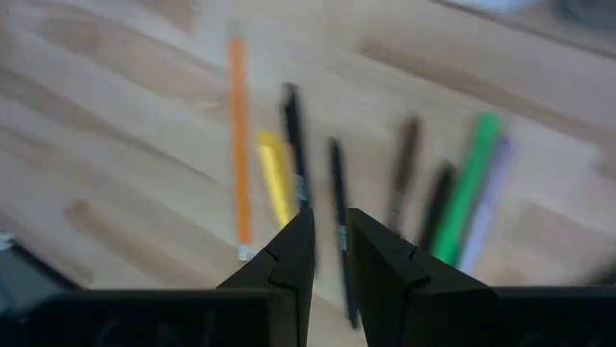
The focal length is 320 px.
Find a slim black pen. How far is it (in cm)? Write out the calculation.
Location: (337, 158)
Opposite edges: (334, 139), (352, 327)
Apparent size = √((352 - 334)² + (327 - 139)²) = 189 px
Actual size ≈ 14.6 cm
Distance from the camera = focal length × actual size / apparent size = 320 × 14.6 / 189 = 24.7 cm
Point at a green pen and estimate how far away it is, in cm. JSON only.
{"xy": [449, 229], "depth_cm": 20.2}
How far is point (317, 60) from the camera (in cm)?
22.0
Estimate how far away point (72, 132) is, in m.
0.305
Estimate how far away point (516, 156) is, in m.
0.191
